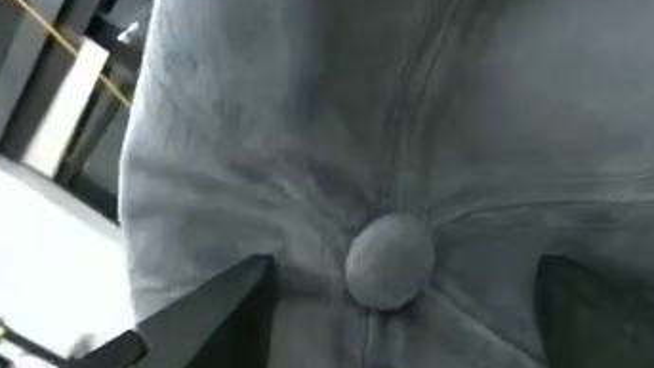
Question: In end-effector terms, how much left/right and up/down until the tool tip points at the top button at (389, 258) in cm?
Answer: Just 0.4 cm left and 0.7 cm up.

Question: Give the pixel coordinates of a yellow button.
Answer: I can't answer that: there isn't a yellow button in the photo.

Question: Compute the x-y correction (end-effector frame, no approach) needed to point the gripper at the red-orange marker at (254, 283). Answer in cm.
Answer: I can't tell, because I don't see any red-orange marker.

